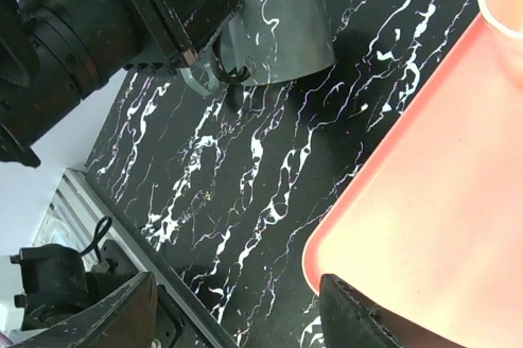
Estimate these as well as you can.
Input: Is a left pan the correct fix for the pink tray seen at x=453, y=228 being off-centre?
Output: no
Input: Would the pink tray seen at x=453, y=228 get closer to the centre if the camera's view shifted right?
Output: yes
